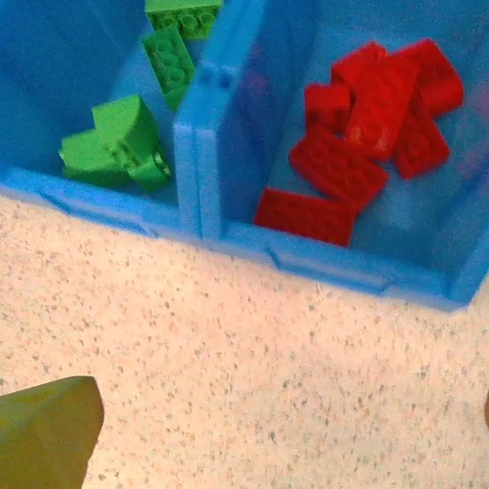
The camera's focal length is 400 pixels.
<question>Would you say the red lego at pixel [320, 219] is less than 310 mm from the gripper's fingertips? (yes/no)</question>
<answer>yes</answer>
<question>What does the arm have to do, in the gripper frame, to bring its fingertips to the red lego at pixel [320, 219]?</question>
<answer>right 20 mm, then down 26 mm, then forward 174 mm</answer>
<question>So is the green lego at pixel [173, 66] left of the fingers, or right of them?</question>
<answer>left</answer>
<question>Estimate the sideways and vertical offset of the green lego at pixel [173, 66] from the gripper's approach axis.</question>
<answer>left 90 mm, then up 63 mm</answer>
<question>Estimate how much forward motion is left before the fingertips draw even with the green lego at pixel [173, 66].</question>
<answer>270 mm</answer>
